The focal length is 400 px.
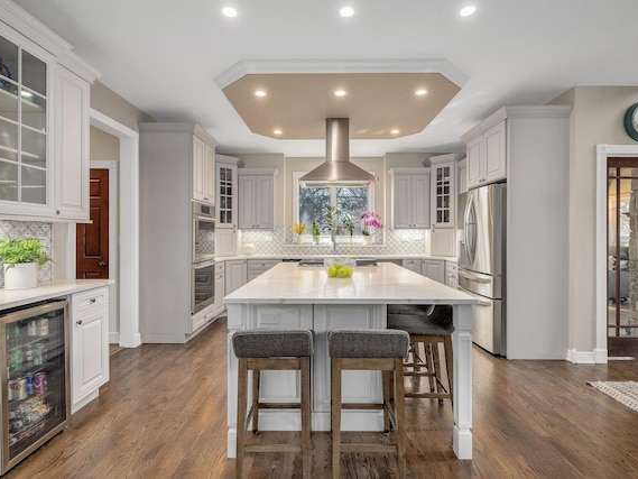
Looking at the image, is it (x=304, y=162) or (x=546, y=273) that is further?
(x=304, y=162)

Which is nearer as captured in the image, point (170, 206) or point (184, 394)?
point (184, 394)

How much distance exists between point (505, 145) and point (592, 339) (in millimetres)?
2137

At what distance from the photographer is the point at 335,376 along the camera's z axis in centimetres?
208

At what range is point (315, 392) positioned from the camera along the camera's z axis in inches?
101

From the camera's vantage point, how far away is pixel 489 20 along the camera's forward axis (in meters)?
2.78

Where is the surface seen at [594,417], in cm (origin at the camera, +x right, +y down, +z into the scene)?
(192, 124, 277)

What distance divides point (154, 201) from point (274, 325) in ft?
9.46

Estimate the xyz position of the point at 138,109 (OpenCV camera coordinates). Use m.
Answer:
(-2.06, -1.49, 4.67)

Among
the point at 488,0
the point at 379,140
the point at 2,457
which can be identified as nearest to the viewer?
the point at 2,457

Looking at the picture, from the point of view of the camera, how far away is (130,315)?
15.1 ft

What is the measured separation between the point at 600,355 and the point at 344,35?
3.84m

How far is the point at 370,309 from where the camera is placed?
2578mm

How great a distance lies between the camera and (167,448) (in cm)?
244

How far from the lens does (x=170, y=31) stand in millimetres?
2983

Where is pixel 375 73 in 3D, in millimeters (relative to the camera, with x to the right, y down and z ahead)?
(469, -1384, 3368)

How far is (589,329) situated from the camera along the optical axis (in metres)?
3.99

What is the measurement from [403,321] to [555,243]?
244 cm

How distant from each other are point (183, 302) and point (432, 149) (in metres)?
4.49

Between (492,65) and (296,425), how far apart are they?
3.29 m

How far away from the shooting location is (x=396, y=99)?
3858 mm

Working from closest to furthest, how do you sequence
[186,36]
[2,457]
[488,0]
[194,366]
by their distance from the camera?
[2,457]
[488,0]
[186,36]
[194,366]

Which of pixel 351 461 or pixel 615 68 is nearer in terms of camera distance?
pixel 351 461
